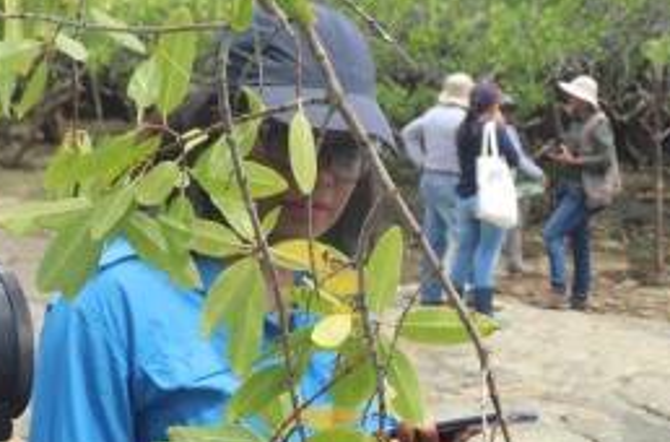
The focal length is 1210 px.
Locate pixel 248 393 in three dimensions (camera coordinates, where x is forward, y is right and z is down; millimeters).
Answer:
(1036, -74, 148)

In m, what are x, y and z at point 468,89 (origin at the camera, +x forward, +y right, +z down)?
(8.32, 0.92, -0.89)

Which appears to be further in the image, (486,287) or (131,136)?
(486,287)

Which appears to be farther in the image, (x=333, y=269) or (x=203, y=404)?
(x=203, y=404)

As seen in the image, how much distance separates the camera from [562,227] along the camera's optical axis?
8.92m

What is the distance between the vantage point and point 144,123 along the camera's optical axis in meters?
1.03

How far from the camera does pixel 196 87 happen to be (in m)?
1.83

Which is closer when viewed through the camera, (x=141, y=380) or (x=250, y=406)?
(x=250, y=406)

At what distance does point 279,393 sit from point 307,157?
210 mm

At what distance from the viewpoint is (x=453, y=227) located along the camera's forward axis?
26.4 feet

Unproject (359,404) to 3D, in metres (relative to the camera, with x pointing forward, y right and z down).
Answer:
(1.04, 0.02, 0.16)

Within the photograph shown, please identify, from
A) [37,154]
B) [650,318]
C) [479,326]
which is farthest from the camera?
[37,154]

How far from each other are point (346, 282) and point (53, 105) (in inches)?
693

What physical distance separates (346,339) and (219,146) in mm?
187

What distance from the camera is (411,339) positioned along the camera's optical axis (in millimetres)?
1034

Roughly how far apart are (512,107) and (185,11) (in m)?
12.2

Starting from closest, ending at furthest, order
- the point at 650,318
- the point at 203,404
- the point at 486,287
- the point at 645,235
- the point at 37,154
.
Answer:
the point at 203,404, the point at 486,287, the point at 650,318, the point at 645,235, the point at 37,154

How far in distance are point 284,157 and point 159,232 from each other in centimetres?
63

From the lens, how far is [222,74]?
91 centimetres

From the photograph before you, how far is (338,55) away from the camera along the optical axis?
1792mm

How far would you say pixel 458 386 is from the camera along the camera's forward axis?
6225 mm

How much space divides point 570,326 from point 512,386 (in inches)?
74.8

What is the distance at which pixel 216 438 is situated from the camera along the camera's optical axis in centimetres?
101
